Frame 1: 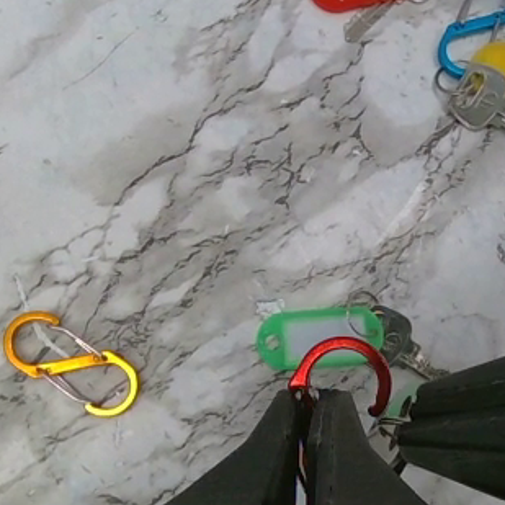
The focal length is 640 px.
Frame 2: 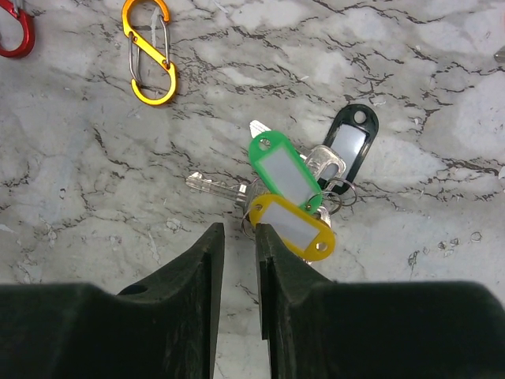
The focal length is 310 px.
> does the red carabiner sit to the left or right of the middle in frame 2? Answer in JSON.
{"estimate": "left"}
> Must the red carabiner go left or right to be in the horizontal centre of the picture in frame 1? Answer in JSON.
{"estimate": "left"}
